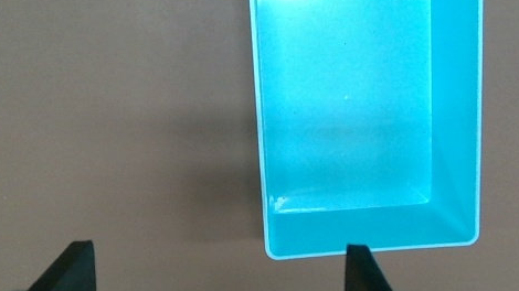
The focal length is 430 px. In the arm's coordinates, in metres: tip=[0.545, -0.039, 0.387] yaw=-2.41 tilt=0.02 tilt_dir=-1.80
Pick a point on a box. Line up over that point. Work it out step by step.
Box: at (454, 99)
Spot straight below the gripper: (236, 114)
Gap right in the picture ≈ 0.262 m
Gap up in the picture ≈ 0.020 m
Picture right, in the arm's axes = (cos(yaw), sin(yaw)) = (cos(-2.41), sin(-2.41)) = (-0.744, -0.668)
Picture up, in the arm's axes = (-sin(yaw), cos(yaw)) = (0.668, -0.744)
Move = gap right × picture right + gap up × picture up = 0.262 × (-0.744, -0.668) + 0.020 × (0.668, -0.744) = (-0.182, -0.190) m
Goal = tip + move = (0.545, -0.039) + (-0.182, -0.190) = (0.363, -0.229) m
Distance to move = √((-0.182)² + (-0.190)²) = 0.263 m
Lined up before the move (within 0.02 m)? 0.263 ≥ 0.02, so no
